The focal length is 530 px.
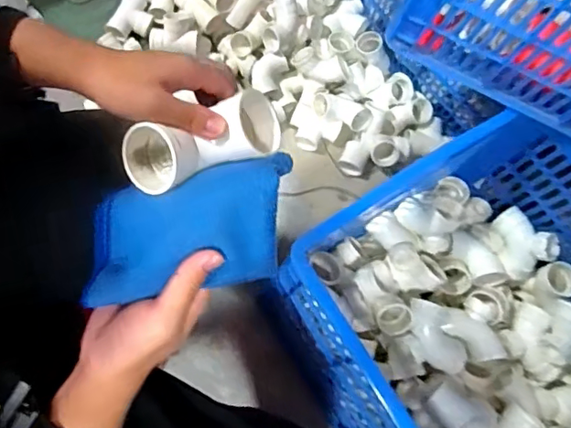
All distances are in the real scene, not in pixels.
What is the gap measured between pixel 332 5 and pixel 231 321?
0.727m

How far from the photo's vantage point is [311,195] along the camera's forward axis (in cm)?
115.7

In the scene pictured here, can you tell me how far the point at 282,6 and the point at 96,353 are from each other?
3.025 ft

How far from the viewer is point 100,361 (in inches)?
14.19

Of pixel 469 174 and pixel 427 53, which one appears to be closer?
pixel 427 53

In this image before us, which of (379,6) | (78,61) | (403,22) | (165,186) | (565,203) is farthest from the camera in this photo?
(379,6)

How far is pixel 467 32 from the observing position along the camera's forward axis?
28.64 inches

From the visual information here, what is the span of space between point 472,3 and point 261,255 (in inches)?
19.18

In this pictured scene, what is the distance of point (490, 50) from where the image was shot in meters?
0.738

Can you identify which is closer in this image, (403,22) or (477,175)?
(403,22)

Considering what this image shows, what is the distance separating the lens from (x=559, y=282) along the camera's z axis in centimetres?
97.8

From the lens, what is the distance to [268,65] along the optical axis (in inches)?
45.03

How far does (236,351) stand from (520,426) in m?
0.476

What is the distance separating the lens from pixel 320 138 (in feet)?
3.848

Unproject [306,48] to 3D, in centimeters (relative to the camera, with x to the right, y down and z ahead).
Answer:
(4.4, -36.6, 114.8)

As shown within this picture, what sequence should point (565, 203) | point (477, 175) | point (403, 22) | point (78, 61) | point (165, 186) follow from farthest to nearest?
point (477, 175) > point (565, 203) > point (403, 22) > point (165, 186) > point (78, 61)

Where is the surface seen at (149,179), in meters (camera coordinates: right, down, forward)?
(-0.110, -0.028, 0.418)

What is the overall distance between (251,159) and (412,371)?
62.3cm

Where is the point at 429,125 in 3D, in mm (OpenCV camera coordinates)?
(303, -195, 1184)

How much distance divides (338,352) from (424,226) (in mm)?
279

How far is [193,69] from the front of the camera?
409 millimetres

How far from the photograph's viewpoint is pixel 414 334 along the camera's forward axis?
90.1 cm

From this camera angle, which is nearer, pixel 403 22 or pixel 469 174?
pixel 403 22
